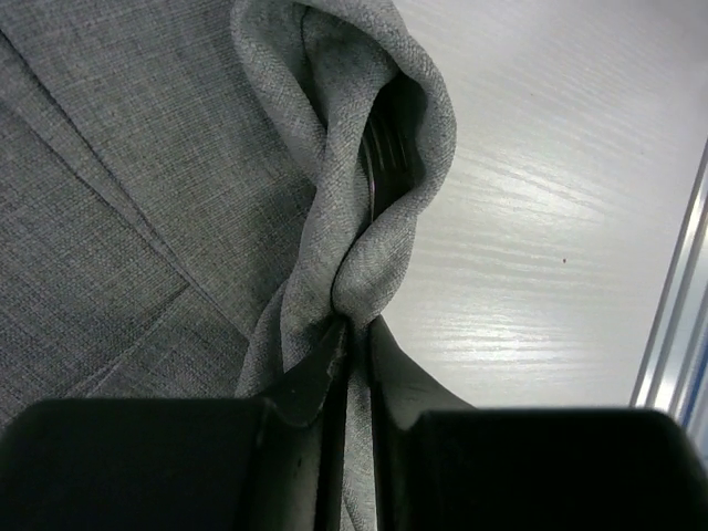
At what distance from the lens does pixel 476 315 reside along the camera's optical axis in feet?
0.613

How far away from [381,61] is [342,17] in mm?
16

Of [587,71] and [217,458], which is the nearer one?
[217,458]

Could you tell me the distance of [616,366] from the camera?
0.243 meters

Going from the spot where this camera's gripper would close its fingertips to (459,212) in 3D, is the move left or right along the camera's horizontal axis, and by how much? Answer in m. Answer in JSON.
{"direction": "right", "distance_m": 0.041}

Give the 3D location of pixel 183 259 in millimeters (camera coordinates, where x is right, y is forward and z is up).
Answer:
(-52, 128, 2)

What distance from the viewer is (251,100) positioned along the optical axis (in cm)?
12.7

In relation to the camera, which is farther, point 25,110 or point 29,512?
point 25,110

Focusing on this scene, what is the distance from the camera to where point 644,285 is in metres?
0.238

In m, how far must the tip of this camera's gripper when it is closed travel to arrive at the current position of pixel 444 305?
0.046

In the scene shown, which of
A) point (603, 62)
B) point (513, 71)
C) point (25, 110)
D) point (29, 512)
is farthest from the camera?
point (603, 62)

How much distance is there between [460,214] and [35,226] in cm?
13.8

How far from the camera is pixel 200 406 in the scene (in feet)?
0.114

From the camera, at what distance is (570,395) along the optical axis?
0.229 meters

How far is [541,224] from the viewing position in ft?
0.634

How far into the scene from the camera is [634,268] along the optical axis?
231 millimetres

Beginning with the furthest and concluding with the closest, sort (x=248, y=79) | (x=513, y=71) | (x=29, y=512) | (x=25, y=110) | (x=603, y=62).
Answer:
(x=603, y=62), (x=513, y=71), (x=248, y=79), (x=25, y=110), (x=29, y=512)

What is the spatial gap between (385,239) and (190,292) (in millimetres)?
62

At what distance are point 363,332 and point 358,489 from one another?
0.059 m

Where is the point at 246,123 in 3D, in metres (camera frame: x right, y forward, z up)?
(-0.034, 0.128, 0.043)

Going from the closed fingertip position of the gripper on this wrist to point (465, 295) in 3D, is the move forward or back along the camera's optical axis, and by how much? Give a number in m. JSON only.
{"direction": "forward", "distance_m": 0.032}

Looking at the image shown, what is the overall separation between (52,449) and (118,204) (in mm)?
100

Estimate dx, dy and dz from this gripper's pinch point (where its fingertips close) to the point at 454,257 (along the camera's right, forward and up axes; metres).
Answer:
(0.039, 0.025, 0.023)

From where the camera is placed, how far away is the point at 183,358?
0.134m

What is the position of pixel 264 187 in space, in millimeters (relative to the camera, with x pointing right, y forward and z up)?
(-29, 134, 25)

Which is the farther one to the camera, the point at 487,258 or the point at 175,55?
the point at 487,258
